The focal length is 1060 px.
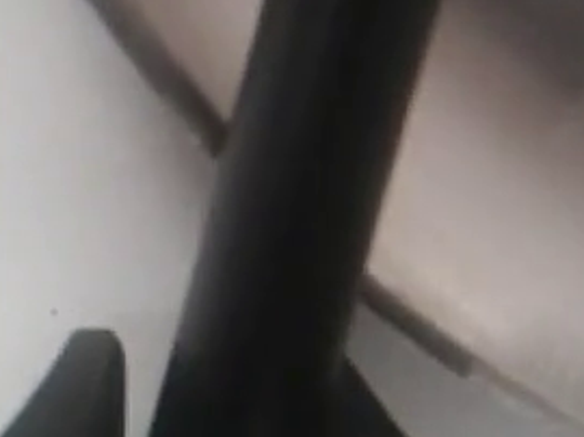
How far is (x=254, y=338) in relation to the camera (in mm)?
108

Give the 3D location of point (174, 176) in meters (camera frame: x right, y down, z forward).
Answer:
(-0.015, -0.005, 0.135)

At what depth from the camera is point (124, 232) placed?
0.139 metres

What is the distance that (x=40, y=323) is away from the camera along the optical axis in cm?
14.6

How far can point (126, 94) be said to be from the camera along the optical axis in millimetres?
131

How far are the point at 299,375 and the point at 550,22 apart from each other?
4.9cm

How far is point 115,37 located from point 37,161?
0.80 inches

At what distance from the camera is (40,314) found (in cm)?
14.5

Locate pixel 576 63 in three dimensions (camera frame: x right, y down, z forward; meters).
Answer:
(0.032, -0.018, 0.124)

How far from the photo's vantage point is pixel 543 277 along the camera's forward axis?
0.133m

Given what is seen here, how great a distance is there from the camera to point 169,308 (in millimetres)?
143

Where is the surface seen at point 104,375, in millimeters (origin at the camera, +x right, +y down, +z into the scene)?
(-18, 15, 103)

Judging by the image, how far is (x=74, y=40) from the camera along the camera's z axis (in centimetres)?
12.8

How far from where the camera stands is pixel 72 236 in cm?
14.0

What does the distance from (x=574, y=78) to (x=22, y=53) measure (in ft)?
0.216

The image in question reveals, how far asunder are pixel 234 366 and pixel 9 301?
4.9 cm
